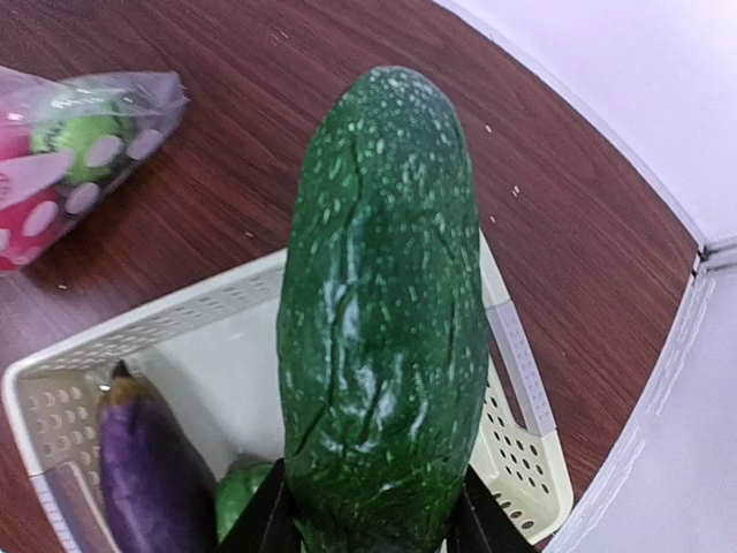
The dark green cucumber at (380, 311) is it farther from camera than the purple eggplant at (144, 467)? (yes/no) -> no
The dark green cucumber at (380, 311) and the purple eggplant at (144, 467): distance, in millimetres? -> 211mm
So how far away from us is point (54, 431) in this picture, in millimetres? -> 171mm
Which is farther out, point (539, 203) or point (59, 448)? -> point (539, 203)
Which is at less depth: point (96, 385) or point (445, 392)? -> point (445, 392)
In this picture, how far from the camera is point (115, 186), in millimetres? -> 251mm
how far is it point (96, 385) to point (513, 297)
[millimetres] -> 324mm
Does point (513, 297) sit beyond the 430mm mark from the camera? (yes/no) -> no
